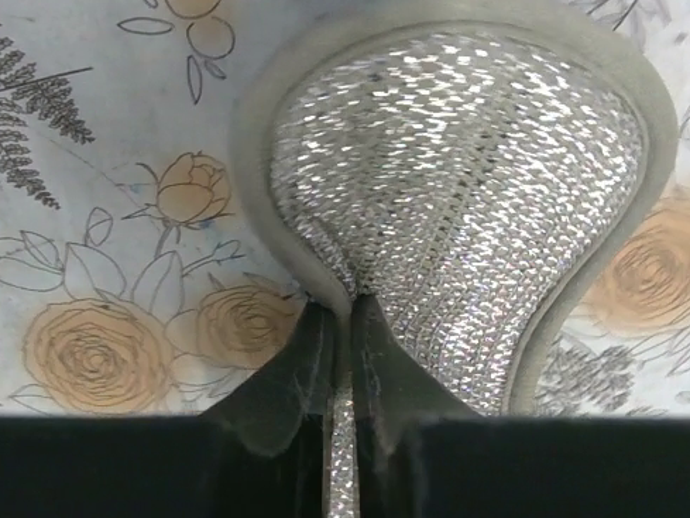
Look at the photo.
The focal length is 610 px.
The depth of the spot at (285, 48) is 127mm.
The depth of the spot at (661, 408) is 178mm.
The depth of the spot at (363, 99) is 125mm.
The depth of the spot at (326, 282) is 138mm.
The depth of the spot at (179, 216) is 145mm.
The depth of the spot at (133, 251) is 149mm.
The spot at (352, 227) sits 137mm from the camera.
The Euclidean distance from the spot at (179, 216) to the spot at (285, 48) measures 47mm.
